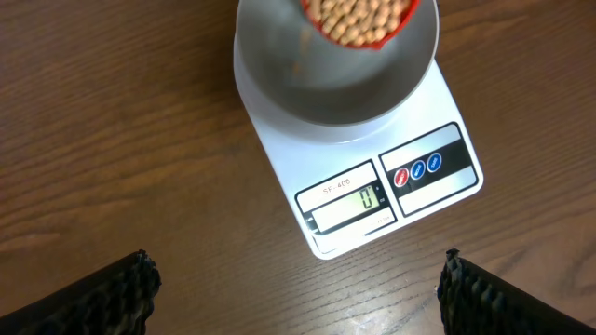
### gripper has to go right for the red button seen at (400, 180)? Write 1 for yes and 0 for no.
1

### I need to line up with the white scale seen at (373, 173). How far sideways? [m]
Right by 0.059 meters

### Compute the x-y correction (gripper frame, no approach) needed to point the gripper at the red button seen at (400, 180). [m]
Right by 0.081 meters, down by 0.043 meters

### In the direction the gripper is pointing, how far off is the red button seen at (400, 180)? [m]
0.142 meters

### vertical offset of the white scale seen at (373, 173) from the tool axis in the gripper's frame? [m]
Down by 0.037 meters

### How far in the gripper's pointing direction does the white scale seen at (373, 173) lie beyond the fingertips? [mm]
143 millimeters

